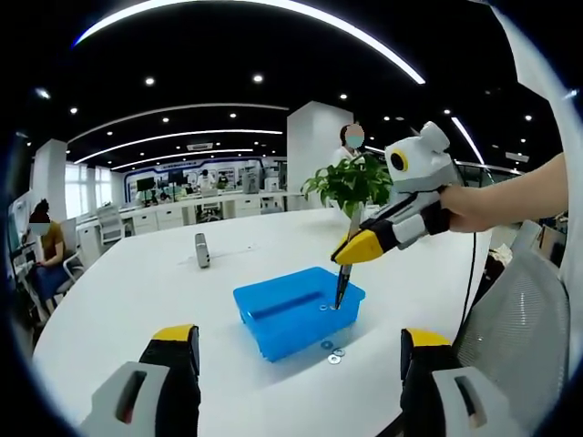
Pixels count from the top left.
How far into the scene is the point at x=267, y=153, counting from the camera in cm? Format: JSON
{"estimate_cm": 497.6}
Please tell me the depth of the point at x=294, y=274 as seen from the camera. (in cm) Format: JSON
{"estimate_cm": 32.6}
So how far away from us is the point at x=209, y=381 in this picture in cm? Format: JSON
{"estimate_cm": 15.8}
